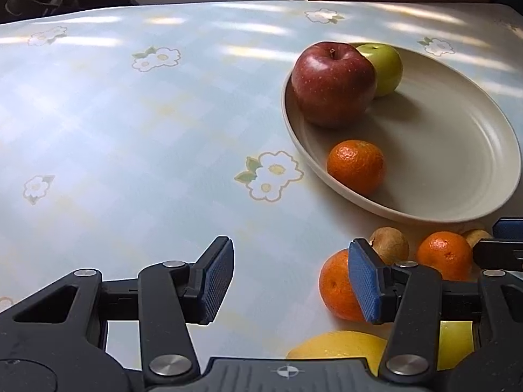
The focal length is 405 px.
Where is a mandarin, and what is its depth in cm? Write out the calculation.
Pixel: (356, 166)
Endpoints: (332, 148), (383, 181)
Span in the image = √((383 - 332)² + (181 - 148)²) = 61 px
Actual span ≈ 4.0 cm
Distance from the camera = focal length × actual span / span in the image = 405 × 4.0 / 61 = 26.6 cm
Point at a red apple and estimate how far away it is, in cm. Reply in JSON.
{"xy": [333, 83], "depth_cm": 26.5}
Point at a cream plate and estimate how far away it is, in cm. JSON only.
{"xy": [458, 141], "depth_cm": 32.3}
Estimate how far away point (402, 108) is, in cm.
34.1
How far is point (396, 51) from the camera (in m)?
0.33
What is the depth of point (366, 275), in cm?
11.7
